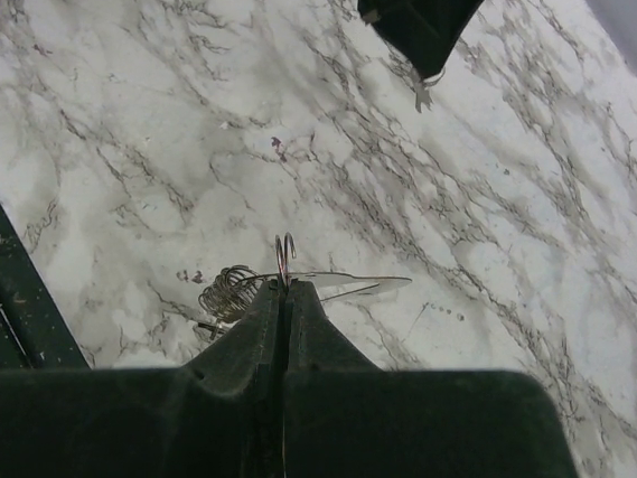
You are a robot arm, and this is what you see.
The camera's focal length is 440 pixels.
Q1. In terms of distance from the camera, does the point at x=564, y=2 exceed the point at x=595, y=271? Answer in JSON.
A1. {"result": true}

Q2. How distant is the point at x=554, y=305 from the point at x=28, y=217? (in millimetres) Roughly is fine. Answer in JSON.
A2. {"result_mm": 464}

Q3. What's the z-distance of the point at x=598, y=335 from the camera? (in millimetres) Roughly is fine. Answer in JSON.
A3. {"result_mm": 440}

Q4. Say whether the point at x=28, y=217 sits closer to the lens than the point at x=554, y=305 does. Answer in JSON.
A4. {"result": true}

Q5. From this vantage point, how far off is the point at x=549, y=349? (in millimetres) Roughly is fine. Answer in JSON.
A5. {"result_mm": 417}

